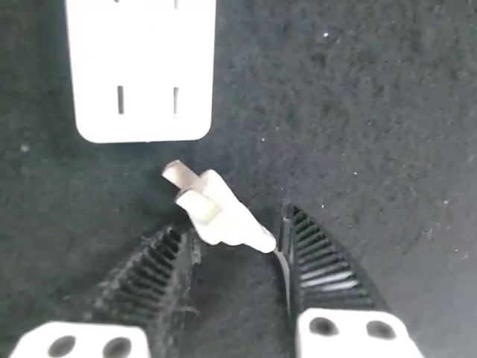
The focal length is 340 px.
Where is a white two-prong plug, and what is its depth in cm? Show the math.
Location: (220, 219)
Edges: (196, 229), (234, 195)
Size in the image = sqrt((234 - 196)^2 + (229 - 195)^2) = 51 px
Real size ≈ 1.6 cm
Depth = focal length * real size / size in the image = 340 * 1.6 / 51 = 10.7 cm
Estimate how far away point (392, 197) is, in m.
0.160
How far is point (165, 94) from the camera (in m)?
0.078
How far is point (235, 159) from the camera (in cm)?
11.5
